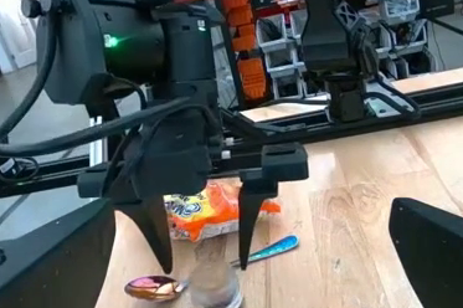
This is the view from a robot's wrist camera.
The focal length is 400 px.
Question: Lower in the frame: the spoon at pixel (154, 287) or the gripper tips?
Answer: The spoon at pixel (154, 287)

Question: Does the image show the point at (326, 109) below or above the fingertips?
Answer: Above

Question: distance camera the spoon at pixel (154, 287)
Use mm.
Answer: 371 millimeters

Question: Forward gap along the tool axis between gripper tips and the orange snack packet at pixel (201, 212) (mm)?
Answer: 257 millimeters

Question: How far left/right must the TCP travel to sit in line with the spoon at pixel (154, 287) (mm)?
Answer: Left by 65 millimeters

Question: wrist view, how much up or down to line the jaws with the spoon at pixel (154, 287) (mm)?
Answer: Down by 200 millimeters

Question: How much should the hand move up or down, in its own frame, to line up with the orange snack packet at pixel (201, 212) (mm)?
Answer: Down by 151 millimeters

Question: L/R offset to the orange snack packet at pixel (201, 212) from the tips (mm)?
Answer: Left by 22 millimeters

